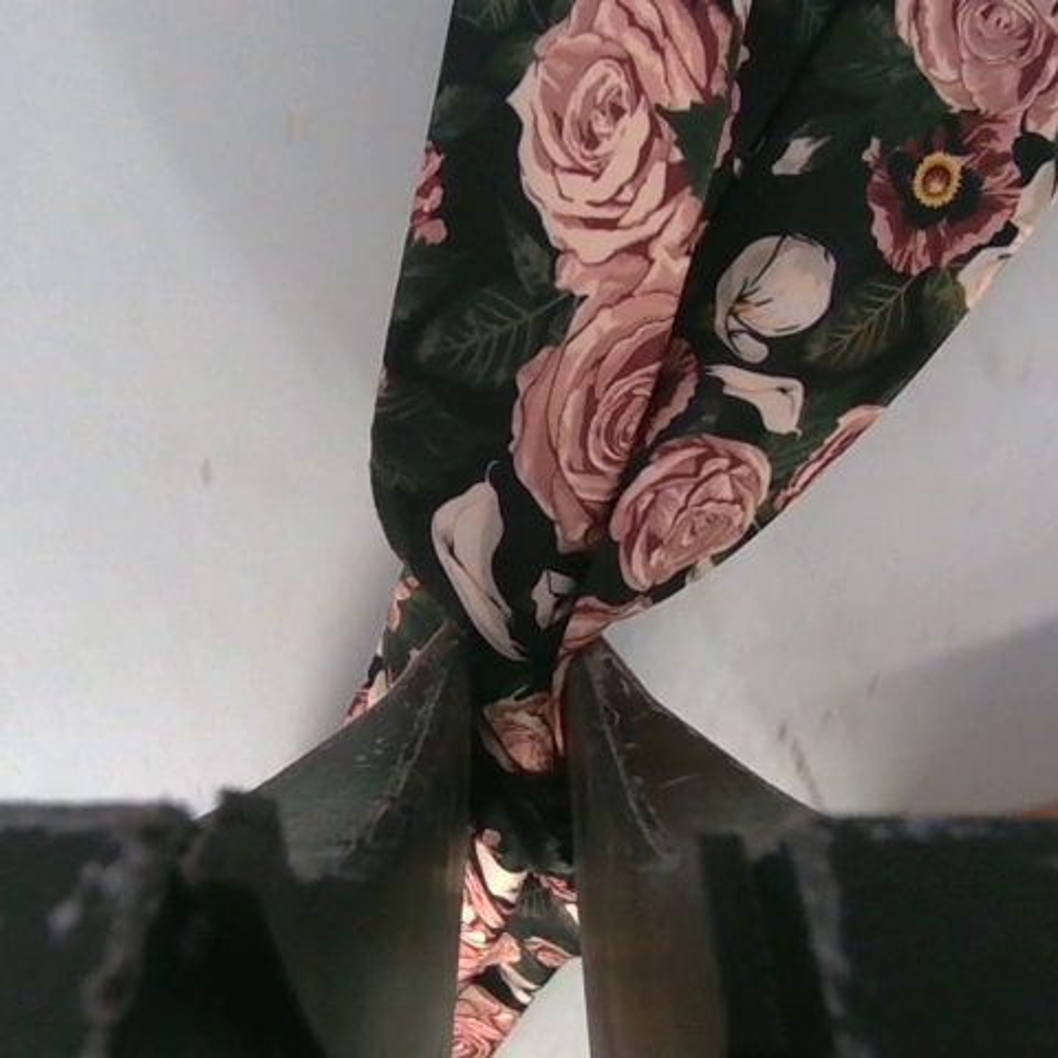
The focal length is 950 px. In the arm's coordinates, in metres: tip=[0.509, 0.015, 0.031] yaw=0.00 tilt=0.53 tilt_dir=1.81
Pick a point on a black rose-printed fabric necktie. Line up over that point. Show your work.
Black rose-printed fabric necktie: pixel (741, 181)
Spot straight below the gripper: (515, 644)
Gap right in the image ≈ 0.028 m
Gap up in the image ≈ 0.068 m
Image right, in the arm's axes = (cos(yaw), sin(yaw)) = (cos(0.00), sin(0.00)) = (1.000, 0.000)
Image up, in the arm's axes = (-sin(yaw), cos(yaw)) = (0.000, 1.000)
Move = gap right × image right + gap up × image up = 0.028 × (1.000, 0.000) + 0.068 × (0.000, 1.000) = (0.028, 0.068) m
Target = tip + move = (0.509, 0.015) + (0.028, 0.068) = (0.537, 0.083) m
Distance to move = √(0.028² + 0.068²) = 0.074 m
Already lined up (within 0.02 m)? 0.074 ≥ 0.02, so no
